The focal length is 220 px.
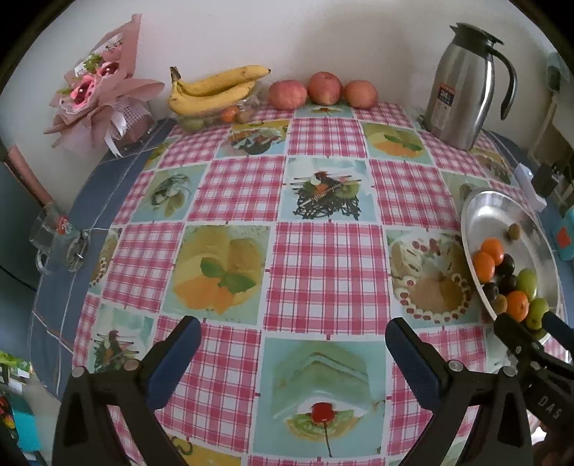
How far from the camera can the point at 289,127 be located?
0.367m

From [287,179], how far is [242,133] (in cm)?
15.8

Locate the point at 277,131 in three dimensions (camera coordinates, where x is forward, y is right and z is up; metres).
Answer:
(0.362, -0.018, 0.179)

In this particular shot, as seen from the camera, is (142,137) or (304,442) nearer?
(304,442)

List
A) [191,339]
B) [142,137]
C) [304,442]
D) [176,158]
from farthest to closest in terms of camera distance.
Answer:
[142,137]
[176,158]
[304,442]
[191,339]

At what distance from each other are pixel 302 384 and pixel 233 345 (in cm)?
7.3

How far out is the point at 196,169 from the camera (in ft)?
1.092

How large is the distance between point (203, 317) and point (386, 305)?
0.599 feet

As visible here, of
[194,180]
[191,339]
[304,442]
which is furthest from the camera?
[194,180]

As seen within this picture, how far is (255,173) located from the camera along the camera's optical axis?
1.014 feet

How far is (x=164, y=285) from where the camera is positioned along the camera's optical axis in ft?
0.738

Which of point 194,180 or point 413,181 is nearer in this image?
point 413,181

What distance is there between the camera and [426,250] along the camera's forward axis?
0.218m

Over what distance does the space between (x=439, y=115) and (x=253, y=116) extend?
375mm

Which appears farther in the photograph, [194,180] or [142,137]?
[142,137]

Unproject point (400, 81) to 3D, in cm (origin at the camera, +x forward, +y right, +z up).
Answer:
(38.0, 25.9, 36.2)

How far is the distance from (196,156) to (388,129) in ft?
1.143

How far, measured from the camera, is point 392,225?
0.787 feet

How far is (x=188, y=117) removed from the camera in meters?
0.374

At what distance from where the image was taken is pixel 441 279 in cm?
19.7

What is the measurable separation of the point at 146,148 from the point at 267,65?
33.2 centimetres

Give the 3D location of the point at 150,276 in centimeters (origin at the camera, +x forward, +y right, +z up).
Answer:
(23.4, -16.9, -5.0)

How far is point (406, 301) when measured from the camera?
0.191 metres
